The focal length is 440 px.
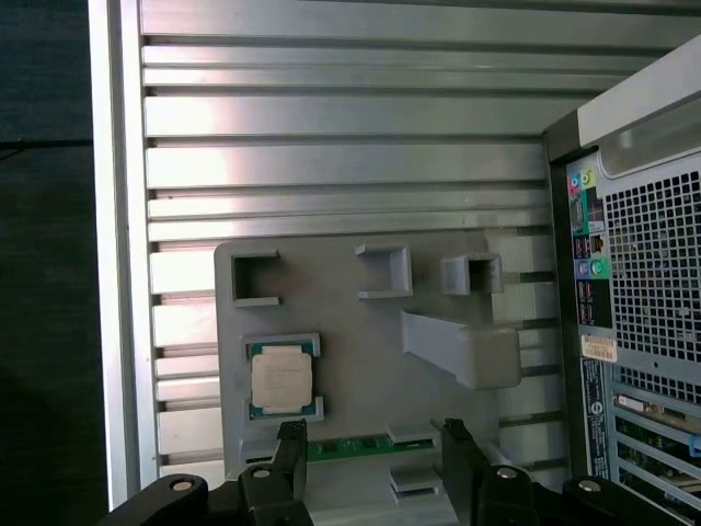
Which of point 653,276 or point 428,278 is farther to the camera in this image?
point 428,278

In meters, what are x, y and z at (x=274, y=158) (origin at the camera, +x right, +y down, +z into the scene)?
(-0.058, -0.086, 0.342)

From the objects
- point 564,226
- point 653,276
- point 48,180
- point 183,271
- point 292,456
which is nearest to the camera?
point 292,456

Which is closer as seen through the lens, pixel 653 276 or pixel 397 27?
pixel 653 276

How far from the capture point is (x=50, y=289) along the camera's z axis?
42.94 inches

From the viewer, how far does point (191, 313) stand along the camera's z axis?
329 millimetres

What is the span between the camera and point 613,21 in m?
0.39

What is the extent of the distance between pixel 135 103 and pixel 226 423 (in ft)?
0.82

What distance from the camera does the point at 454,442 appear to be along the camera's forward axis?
13.4cm

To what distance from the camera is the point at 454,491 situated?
0.13 meters

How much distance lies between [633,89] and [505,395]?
241 mm

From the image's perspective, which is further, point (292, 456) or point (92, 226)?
point (92, 226)

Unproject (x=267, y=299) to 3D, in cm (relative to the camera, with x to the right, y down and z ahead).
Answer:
(-5.4, 2.2, 29.2)

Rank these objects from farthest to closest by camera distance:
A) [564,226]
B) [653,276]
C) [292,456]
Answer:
[564,226] → [653,276] → [292,456]

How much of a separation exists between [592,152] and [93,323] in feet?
3.81

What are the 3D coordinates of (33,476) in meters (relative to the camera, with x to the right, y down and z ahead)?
(-0.778, 0.515, 1.062)

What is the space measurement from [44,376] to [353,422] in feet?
3.53

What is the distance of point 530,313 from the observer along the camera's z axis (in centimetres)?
36.6

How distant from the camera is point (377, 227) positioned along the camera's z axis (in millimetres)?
351

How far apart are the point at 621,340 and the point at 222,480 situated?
30.9 centimetres

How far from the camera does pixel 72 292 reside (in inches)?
43.19

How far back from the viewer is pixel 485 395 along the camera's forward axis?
1.160ft

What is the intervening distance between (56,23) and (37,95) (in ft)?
0.65
